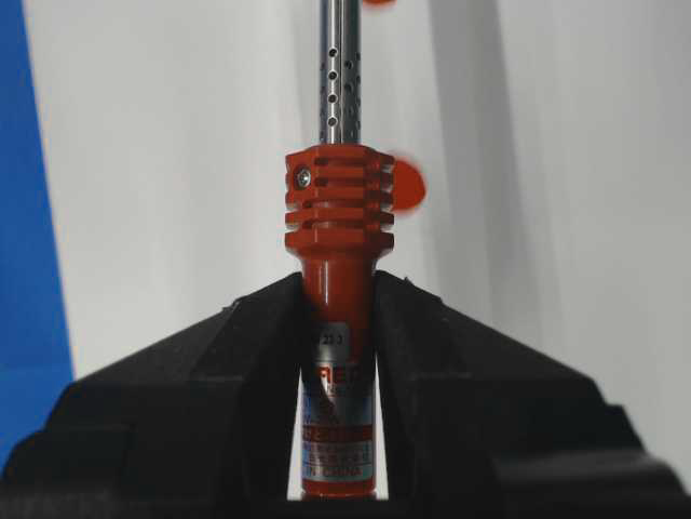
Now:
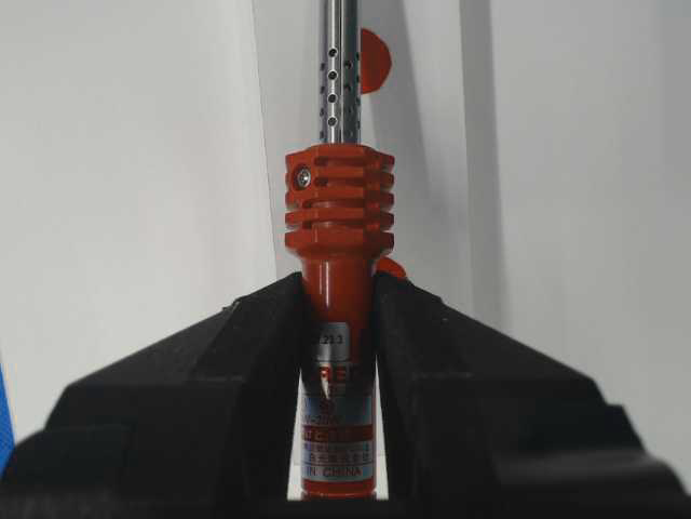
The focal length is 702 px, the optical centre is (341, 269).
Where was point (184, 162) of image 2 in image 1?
[223, 88]
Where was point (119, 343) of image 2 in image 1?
[166, 252]
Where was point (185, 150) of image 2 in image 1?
[224, 78]
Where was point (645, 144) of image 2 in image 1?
[635, 65]
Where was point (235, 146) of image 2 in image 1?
[269, 73]
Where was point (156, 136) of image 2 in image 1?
[199, 66]
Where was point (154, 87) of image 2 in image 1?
[198, 23]
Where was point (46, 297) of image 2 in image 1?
[102, 211]
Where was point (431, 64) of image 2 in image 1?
out of view
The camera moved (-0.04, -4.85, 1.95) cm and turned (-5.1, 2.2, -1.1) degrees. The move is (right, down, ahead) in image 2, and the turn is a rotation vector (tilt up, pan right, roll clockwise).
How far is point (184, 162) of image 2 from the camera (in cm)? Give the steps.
In image 1: (223, 88)
Lens distortion: small
Without the rotation = (223, 88) rotated by (5.1, -2.2, 1.1) degrees = (196, 15)
Parallax in y = 15 - 162 = -147 px
Pixels from centre = 15 - 269 = -254 px
Depth = (focal length * move down - pixels from centre * move ahead) / parallax = (702 * (-4.85) - (-254) * 1.95) / (-147) = (-3404.7 - (-495.3)) / (-147) = -2909.4 / (-147) = 19.8 cm
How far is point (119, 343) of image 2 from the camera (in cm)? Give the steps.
In image 1: (166, 252)
Lens distortion: small
Without the rotation = (166, 252) rotated by (5.1, -2.2, 1.1) degrees = (137, 185)
Parallax in y = 185 - 343 = -158 px
Pixels from centre = 185 - 269 = -84 px
Depth = (focal length * move down - pixels from centre * move ahead) / parallax = (702 * (-4.85) - (-84) * 1.95) / (-158) = (-3404.7 - (-163.8)) / (-158) = -3240.9 / (-158) = 20.5 cm
